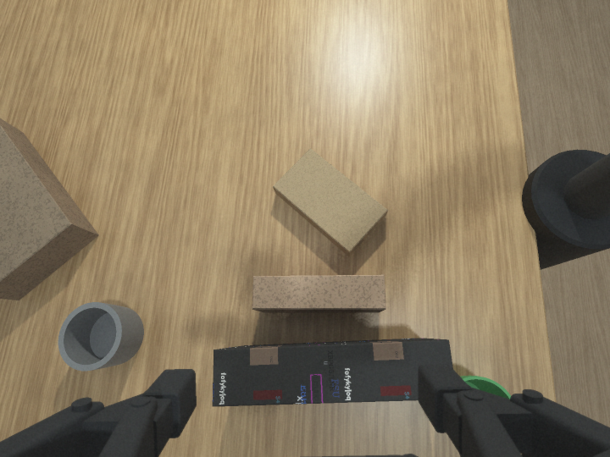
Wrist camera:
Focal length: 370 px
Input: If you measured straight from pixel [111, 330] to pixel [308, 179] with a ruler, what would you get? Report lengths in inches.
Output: roughly 8.7in
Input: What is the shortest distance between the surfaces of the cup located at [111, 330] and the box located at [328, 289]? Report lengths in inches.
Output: roughly 4.3in
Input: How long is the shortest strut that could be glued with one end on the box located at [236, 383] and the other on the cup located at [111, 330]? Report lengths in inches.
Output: roughly 3.6in
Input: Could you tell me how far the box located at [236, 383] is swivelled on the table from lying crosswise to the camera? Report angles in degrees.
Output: roughly 2 deg
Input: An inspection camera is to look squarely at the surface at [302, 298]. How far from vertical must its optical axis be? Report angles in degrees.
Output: roughly 0 deg
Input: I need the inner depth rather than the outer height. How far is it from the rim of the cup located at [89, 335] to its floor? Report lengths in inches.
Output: roughly 1.2in
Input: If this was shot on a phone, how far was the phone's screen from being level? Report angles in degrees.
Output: roughly 17 deg
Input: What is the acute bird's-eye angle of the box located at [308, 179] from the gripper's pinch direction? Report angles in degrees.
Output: roughly 44 deg
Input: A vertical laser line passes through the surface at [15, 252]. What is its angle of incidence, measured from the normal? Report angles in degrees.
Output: roughly 0 deg
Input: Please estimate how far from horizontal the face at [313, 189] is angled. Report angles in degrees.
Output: roughly 0 deg
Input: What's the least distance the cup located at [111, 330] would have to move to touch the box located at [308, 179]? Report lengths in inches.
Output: roughly 6.6in
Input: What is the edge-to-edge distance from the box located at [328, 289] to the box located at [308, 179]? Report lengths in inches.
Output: roughly 0.9in
